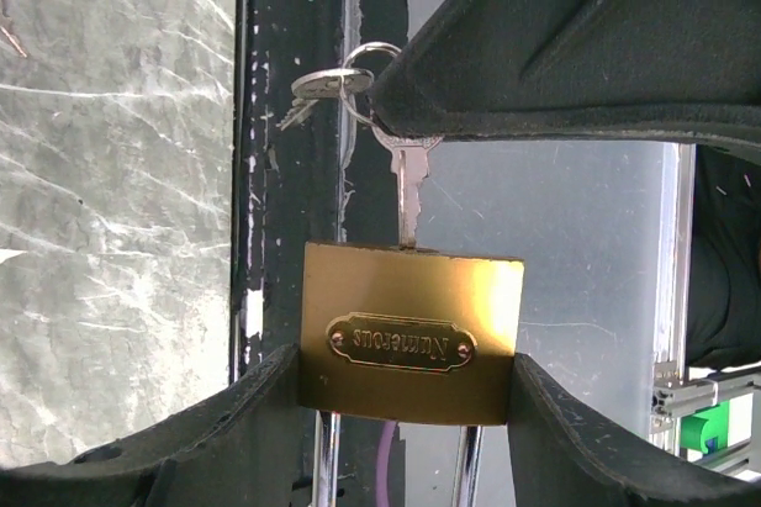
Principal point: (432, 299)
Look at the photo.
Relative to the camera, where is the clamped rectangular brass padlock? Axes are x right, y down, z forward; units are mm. -6, 2, 131
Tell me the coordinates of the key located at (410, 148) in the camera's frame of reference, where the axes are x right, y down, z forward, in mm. -6, -37, 130
